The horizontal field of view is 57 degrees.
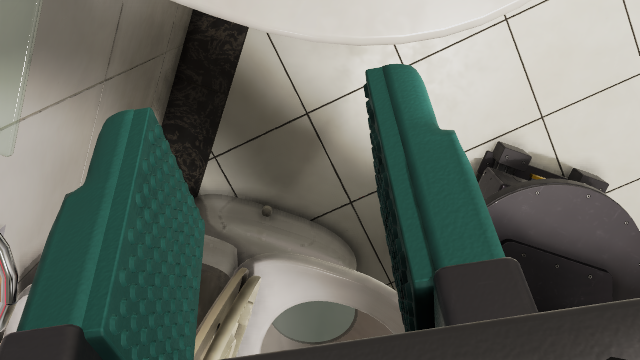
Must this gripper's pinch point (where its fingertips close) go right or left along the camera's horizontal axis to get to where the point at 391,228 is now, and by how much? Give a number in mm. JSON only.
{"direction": "right", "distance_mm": 22}

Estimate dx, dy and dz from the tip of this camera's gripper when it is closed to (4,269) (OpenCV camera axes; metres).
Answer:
(-0.168, 0.056, 0.202)

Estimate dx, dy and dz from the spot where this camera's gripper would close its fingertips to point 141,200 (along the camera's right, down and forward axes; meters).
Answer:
(-0.021, 0.009, -0.028)

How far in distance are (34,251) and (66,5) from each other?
343 millimetres

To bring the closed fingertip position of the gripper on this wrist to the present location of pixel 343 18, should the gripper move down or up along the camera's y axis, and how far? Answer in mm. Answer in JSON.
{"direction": "up", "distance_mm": 148}

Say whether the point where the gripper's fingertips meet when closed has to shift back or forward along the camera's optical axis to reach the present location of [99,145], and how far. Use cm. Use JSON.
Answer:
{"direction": "back", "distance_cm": 1.9}

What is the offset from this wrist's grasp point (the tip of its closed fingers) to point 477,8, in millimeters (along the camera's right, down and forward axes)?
(159, -157, 430)

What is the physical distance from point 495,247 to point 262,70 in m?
1.316

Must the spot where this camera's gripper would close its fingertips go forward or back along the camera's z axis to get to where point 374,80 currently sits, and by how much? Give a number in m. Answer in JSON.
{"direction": "back", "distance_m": 0.018}

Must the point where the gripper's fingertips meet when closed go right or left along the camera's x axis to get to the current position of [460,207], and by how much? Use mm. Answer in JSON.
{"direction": "right", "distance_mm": 30}

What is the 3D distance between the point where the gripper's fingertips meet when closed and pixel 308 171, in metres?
1.309

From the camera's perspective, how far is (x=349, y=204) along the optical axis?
146.7 cm

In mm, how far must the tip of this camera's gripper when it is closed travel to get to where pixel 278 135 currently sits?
1287

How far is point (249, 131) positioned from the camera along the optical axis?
1408mm

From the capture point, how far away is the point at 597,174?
1.441 metres

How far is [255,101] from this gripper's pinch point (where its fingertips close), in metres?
1.274

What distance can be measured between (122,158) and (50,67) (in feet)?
1.986

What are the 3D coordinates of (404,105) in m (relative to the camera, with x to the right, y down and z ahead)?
(0.015, -0.013, 0.105)

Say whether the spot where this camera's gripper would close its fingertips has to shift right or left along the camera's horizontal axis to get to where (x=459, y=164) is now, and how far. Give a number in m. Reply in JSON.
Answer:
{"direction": "right", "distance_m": 0.032}

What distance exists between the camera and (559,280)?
124.7cm
